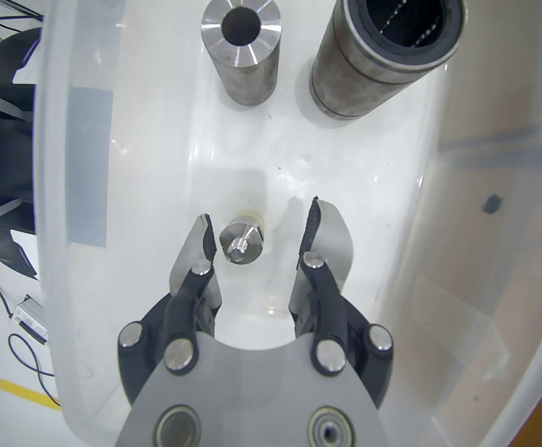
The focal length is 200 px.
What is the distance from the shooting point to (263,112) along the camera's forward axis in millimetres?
142

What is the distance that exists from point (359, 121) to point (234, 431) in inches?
6.63

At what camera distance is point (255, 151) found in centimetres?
14.7

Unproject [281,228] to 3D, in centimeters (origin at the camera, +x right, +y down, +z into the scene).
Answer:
(1.2, 1.0, 15.6)

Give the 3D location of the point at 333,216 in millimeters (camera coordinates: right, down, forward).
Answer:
(35, 1, 104)

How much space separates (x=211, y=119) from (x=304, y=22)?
9.2 centimetres

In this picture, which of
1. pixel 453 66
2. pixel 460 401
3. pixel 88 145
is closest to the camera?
pixel 460 401

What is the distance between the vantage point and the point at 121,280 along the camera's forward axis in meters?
0.169

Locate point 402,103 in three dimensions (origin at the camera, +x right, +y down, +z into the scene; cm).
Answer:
(9.7, -7.9, 13.6)

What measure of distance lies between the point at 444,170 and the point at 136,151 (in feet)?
0.717

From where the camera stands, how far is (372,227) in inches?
6.05

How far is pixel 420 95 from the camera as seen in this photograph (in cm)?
13.4

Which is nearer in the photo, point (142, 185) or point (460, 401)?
point (460, 401)

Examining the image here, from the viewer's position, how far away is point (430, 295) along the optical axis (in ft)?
0.417

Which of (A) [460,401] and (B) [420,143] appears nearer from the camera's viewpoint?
(A) [460,401]

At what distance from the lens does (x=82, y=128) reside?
0.484ft

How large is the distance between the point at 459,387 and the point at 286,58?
22.3cm

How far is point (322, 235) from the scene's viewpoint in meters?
0.100

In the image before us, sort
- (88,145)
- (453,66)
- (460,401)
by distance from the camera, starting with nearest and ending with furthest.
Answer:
(460,401), (453,66), (88,145)

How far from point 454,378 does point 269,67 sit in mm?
195

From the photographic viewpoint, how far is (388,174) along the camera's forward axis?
5.73 inches

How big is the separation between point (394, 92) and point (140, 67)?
16.3 cm
